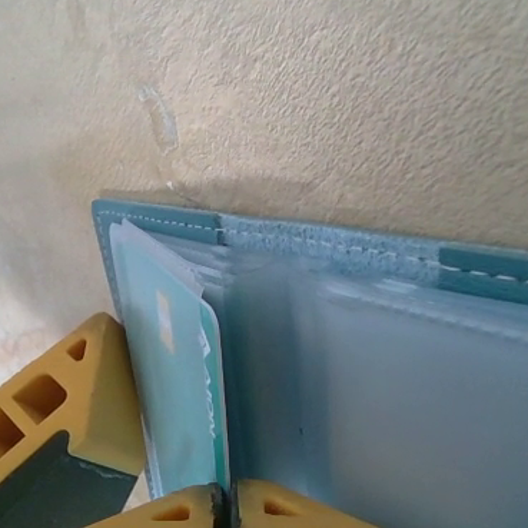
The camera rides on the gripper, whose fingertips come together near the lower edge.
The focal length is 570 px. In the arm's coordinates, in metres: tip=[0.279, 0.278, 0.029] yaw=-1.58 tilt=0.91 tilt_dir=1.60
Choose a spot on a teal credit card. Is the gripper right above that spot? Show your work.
Teal credit card: pixel (169, 322)
Going straight down, the gripper lands at: (295, 468)
Gap right in the image ≈ -0.029 m
Gap up in the image ≈ 0.020 m
Image right, in the arm's axes = (cos(yaw), sin(yaw)) = (cos(-1.58), sin(-1.58)) = (-0.009, -1.000)
Image up, in the arm's axes = (-sin(yaw), cos(yaw)) = (1.000, -0.009)
Move = gap right × image right + gap up × image up = -0.029 × (-0.009, -1.000) + 0.020 × (1.000, -0.009) = (0.020, 0.029) m
New position = tip + move = (0.279, 0.278) + (0.020, 0.029) = (0.299, 0.307) m
Distance to move = √(0.020² + 0.029²) = 0.035 m
Lined up (within 0.02 m)? 0.035 ≥ 0.02, so no
